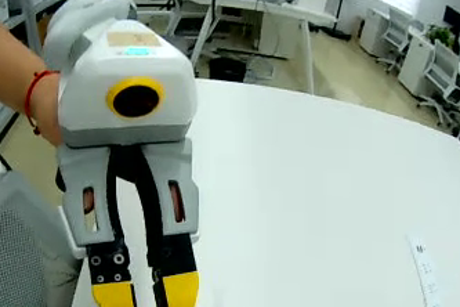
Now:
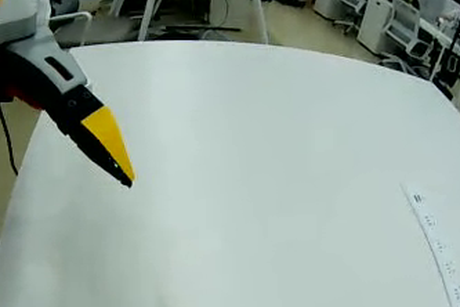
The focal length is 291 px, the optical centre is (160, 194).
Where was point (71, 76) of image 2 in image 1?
moved
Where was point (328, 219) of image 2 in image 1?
[340, 257]
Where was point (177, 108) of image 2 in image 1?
[234, 151]
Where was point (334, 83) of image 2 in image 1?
[366, 138]
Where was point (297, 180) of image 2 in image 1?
[322, 224]
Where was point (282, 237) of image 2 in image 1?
[304, 266]
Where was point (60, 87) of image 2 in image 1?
moved
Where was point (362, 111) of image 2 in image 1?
[385, 166]
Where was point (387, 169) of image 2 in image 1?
[397, 221]
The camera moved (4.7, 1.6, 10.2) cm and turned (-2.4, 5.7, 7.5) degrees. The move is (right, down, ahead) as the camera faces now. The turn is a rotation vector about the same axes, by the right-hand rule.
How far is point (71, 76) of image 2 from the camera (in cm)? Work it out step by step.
Same point in image 1: it moved, so can't triangulate
Depth ≈ 17.0 cm
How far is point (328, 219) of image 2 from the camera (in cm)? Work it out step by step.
Same point in image 1: (340, 257)
Lens distortion: too large to triangulate
Depth ≈ 31.4 cm
